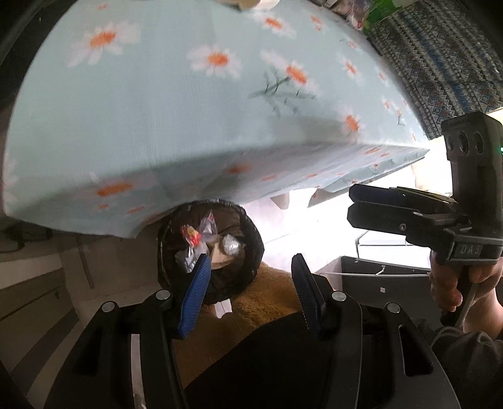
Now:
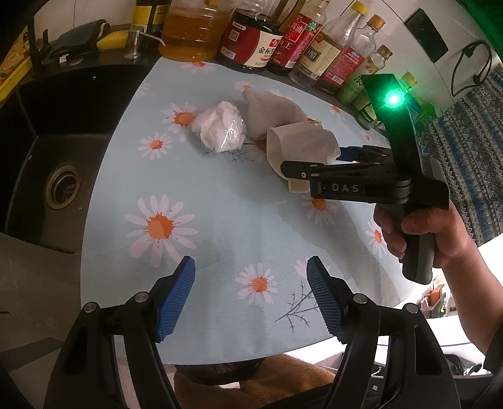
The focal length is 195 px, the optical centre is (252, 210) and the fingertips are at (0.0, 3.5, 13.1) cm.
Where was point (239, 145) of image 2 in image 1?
out of view
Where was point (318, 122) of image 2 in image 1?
out of view
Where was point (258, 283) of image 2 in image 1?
[216, 58]
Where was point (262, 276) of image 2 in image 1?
[220, 53]
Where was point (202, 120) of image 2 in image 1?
out of view
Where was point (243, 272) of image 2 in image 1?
[195, 52]
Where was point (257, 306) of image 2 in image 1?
[220, 78]
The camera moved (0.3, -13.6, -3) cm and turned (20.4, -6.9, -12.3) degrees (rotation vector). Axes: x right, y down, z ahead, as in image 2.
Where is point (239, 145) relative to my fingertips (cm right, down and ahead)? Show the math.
Same point in image 1: out of view, so can't triangulate
Estimated depth ~ 19.5 cm
Right of the camera ~ -1.4 cm
Down from the camera ~ -6.7 cm
Offset = (right, down, depth) - fingertips = (-1.4, -6.7, 19.5) - (0.0, 3.5, 13.1) = (-1.4, -10.2, 6.4) cm
Would closing now pinch that exact spot? no
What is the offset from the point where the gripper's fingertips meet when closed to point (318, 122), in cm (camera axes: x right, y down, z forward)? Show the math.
Same point in image 1: out of view, so can't triangulate
Estimated depth ~ 27.0 cm
Right of the camera ~ 10.4 cm
Down from the camera ~ -13.7 cm
Offset = (right, down, depth) - fingertips = (10.4, -13.7, 27.0) - (0.0, 3.5, 13.1) = (10.4, -17.2, 13.9) cm
Would closing now pinch that exact spot? no
